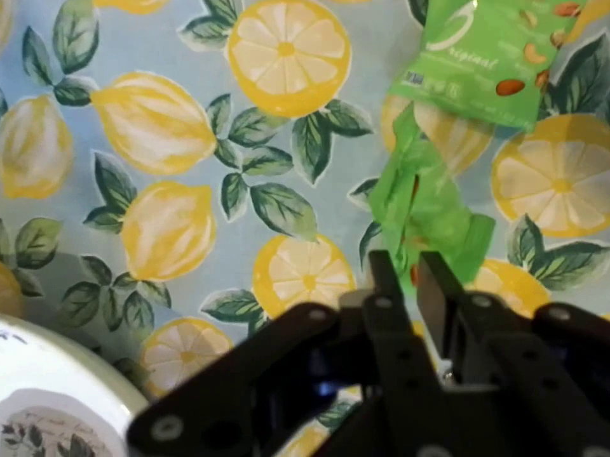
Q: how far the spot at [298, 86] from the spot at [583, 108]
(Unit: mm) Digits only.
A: 170
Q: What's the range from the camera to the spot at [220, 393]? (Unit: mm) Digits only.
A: 93
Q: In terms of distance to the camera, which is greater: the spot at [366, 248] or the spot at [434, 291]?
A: spot at [366, 248]
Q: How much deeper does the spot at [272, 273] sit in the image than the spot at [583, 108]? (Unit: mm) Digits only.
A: 72
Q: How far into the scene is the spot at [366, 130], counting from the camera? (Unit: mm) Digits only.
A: 296
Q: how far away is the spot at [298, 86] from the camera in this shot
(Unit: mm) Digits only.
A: 300
